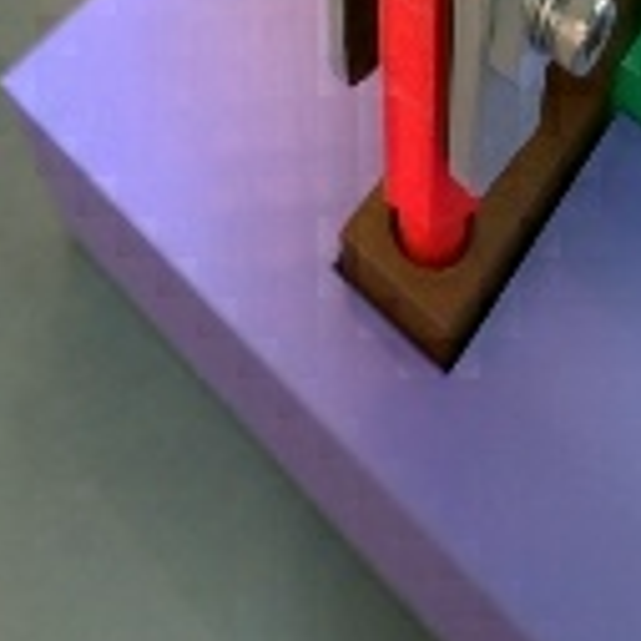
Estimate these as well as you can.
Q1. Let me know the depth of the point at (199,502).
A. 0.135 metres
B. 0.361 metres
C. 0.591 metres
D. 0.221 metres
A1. D

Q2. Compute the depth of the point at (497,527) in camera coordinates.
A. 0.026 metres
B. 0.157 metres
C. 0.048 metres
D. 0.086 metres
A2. B

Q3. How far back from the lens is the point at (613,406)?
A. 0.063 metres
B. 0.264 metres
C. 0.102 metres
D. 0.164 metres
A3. D

